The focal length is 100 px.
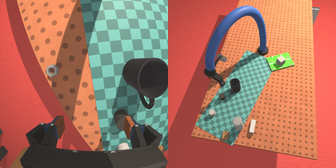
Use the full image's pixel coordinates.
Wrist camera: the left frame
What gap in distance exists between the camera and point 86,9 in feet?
0.651

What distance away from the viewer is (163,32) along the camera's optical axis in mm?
187

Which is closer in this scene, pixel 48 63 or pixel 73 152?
pixel 73 152

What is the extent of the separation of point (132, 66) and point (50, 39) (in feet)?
0.623

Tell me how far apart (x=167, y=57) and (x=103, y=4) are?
0.208 m

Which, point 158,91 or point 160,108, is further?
point 160,108

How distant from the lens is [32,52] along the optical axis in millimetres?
1001

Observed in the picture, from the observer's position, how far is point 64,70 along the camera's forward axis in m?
0.237

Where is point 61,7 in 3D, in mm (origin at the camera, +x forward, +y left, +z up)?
(204, 61, 188)

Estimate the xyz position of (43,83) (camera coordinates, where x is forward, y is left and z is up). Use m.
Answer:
(1.062, 0.441, 0.007)

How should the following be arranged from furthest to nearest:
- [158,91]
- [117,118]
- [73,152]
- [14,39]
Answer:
[14,39] > [117,118] > [158,91] > [73,152]

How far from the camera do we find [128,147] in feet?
0.812

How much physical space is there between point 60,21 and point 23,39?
1.063 metres

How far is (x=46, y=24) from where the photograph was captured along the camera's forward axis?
0.711ft

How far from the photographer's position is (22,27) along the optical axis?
3.114ft

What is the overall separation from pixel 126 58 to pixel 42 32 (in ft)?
0.694

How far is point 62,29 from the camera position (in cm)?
21.6
